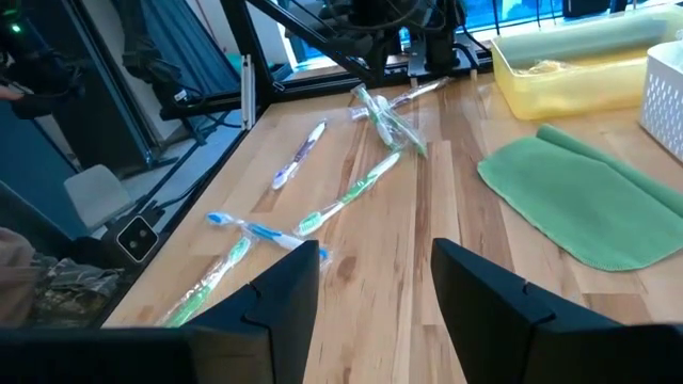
what is distance of the surface at (201,73) to the camera
[centimetres] Say it as you would aloud.
two hundred eighty-six centimetres

Looking at this photo, what's the depth of the surface at (386,274) (centimetres)? Say it as you would aloud.
thirty-two centimetres

Checking: how far is the surface at (95,301) from my camera right now (centimetres)? Say it as you would aloud.
thirty-nine centimetres

the depth at the surface at (656,302) (centimetres)? Say it as you would aloud.
twenty-five centimetres

Work out whether the surface at (259,76) or the surface at (102,67) is the more distant one.
the surface at (102,67)

How far does the camera sit from the surface at (194,160) (centimetres)? Say it as you would aloud.
two hundred forty-three centimetres

